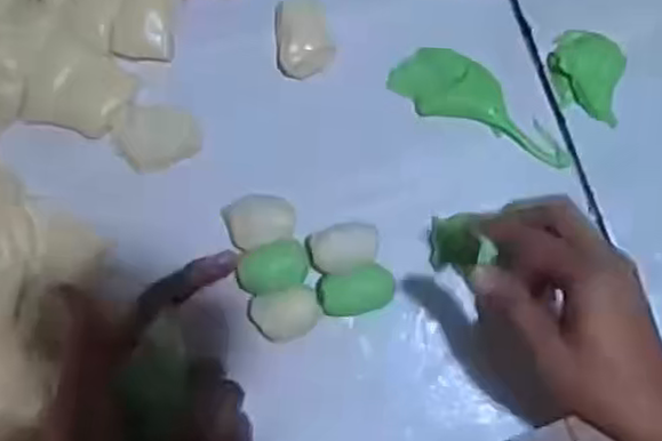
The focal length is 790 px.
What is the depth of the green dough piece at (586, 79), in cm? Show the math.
Opposite edges: (595, 32), (595, 121)
Real size ≈ 5.6 cm
Size in the image = 121 − 32 = 89 px
Distance from the camera = focal length × real size ÷ size in the image = 790 × 5.6 ÷ 89 = 49.7 cm
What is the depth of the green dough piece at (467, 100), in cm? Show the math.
Opposite edges: (386, 86), (567, 157)
Real size ≈ 12.3 cm
Size in the image = √((567 − 386)² + (157 − 86)²) = 194 px
Distance from the camera = focal length × real size ÷ size in the image = 790 × 12.3 ÷ 194 = 50.1 cm
